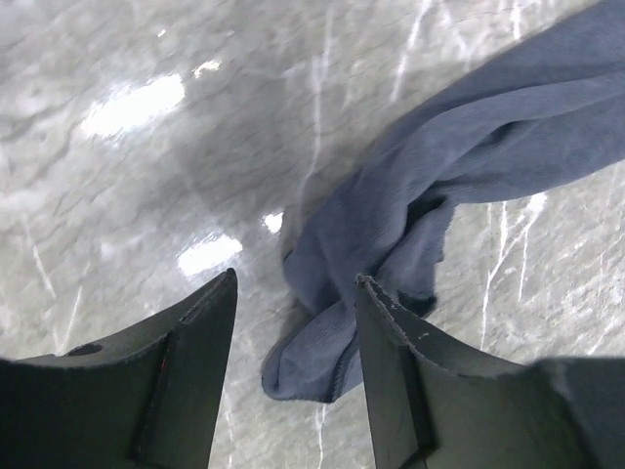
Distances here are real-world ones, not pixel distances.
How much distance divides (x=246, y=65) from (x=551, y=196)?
22.1 cm

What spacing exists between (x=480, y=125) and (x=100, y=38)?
0.19 m

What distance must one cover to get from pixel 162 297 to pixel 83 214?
0.205 ft

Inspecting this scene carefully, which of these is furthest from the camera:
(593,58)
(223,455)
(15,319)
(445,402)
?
(223,455)

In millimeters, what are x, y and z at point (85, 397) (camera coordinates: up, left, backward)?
(-22, 31, -52)

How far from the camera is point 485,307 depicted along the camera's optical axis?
0.938 ft

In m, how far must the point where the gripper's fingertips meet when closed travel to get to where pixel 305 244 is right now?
0.07

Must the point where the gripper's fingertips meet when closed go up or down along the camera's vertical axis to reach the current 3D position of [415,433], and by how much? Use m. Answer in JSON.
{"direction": "down", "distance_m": 0.017}

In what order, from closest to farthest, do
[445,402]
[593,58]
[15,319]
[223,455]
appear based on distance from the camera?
1. [445,402]
2. [15,319]
3. [593,58]
4. [223,455]

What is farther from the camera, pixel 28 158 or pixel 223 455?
pixel 223 455

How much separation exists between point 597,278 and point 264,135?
0.29m

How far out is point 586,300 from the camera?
30.9 centimetres

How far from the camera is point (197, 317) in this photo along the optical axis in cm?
10.0

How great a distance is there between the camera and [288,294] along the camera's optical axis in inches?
9.55

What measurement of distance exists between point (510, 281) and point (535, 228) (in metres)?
0.04

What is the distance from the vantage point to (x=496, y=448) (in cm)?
4.5

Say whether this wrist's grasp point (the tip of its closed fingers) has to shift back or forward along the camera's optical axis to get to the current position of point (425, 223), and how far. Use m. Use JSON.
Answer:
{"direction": "forward", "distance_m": 0.044}

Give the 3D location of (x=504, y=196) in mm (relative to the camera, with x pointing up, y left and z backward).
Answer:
(26, -125, -246)

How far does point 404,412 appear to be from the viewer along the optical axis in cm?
7.3

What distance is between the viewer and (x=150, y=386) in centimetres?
7.3

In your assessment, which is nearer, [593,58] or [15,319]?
[15,319]

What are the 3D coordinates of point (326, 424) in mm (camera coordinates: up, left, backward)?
(-142, -12, -289)

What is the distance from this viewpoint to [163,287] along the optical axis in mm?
222

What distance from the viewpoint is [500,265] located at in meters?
0.28

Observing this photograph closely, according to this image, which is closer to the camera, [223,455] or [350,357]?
[350,357]

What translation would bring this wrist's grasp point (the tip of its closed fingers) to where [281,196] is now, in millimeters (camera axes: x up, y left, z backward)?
(41, 11, -70)

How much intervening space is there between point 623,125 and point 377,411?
0.27 m
